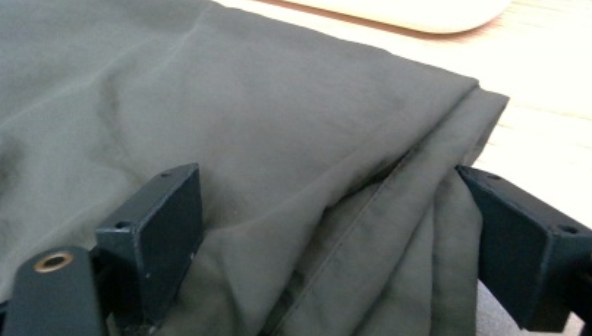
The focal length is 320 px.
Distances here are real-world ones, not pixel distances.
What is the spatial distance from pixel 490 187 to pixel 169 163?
88mm

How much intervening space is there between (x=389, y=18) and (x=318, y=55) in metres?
0.06

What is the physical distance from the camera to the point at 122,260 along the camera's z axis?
2.45 inches

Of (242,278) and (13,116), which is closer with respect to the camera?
(242,278)

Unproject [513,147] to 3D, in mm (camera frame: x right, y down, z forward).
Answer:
(79, -7, 116)

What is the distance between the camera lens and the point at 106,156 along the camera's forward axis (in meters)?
0.10

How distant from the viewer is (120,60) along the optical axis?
0.401 feet

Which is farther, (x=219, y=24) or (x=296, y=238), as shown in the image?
(x=219, y=24)

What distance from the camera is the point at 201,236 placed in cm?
8.7

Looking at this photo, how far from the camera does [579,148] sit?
11.4 centimetres

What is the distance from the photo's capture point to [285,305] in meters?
0.07

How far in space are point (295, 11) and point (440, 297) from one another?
0.14 m

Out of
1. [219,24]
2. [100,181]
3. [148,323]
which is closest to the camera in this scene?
[148,323]

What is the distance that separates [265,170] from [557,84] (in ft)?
0.41

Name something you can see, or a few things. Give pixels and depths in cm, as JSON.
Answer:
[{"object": "flat cloth", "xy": [202, 104], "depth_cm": 10.4}]

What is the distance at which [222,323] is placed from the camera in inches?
2.94

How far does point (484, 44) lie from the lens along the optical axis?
14.2 centimetres

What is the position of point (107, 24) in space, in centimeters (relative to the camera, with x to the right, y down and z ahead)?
(-8.3, -6.3, 13.8)
